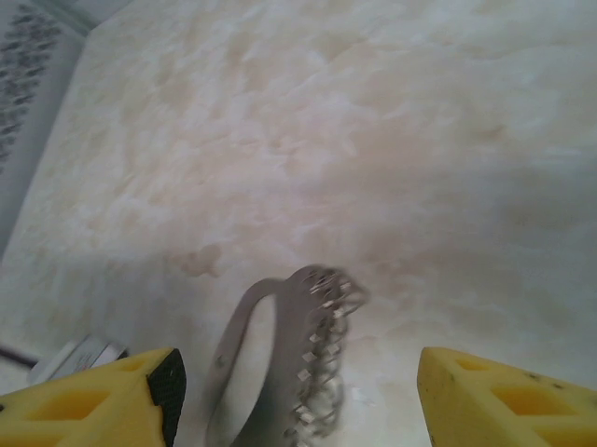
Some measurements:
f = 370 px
how far away is pixel [13, 96] from the camera in this shot
Give it in mm. No need to be exact. Reply in plain English.
=> Pixel [13, 96] sits about 653 mm away.
How far is pixel [26, 22] from pixel [13, 96] in mm? No need to be exact. Reply in plain English.
=> 143 mm or so.
What's the camera depth reading for pixel [396, 128] in mm? No need to be exact. Reply in plain English.
=> Roughly 226 mm.
Distance of pixel [541, 272] from the lens in mm? No need to be exact. Reply in plain English.
=> About 159 mm from the camera.
Find the distance between pixel [26, 22] and the camera. Give it in mm. No need to be exact. Reply in plain English.
=> 669 mm or so.
Depth to pixel [118, 117], please. Give it in mm. No need to be exact. Reply in plain English.
=> About 493 mm from the camera.
Say which is nearer to the lens: pixel [470, 160] or pixel [159, 260]. Reply in plain English.
=> Should be pixel [470, 160].
